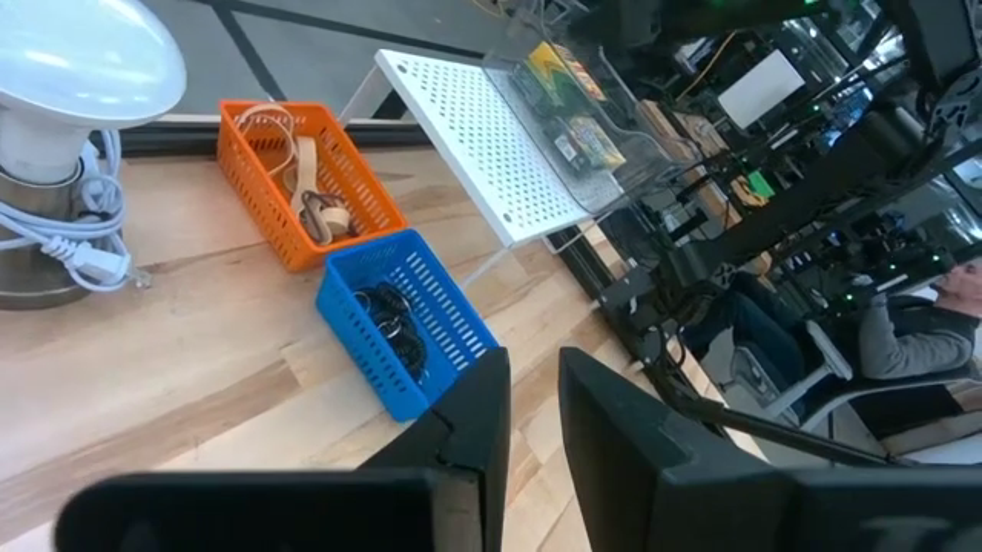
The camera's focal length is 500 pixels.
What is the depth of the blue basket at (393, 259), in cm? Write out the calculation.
Real span ~ 11.6 cm
Edge pixels: (350, 352), (452, 280)
Span in pixels = sqrt((452 - 350)**2 + (352 - 280)**2) = 125 px
Depth = focal length * real span / span in pixels = 500 * 11.6 / 125 = 46.4 cm
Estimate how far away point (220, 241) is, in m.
0.397
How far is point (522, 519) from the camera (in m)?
0.445
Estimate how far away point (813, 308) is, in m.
2.053
